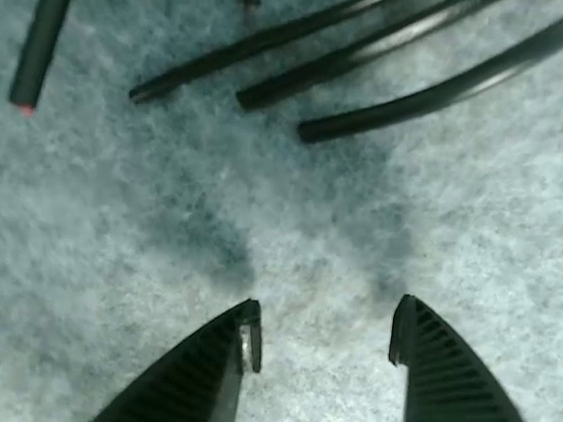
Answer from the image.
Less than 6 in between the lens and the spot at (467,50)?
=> Yes
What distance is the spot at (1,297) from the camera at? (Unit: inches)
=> ~5.2 in
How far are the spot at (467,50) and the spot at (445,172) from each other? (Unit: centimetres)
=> ~3.0 cm
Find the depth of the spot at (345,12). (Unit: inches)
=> ~4.1 in
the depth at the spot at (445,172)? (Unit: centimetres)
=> ~11.7 cm
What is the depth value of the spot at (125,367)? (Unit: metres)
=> ~0.139 m
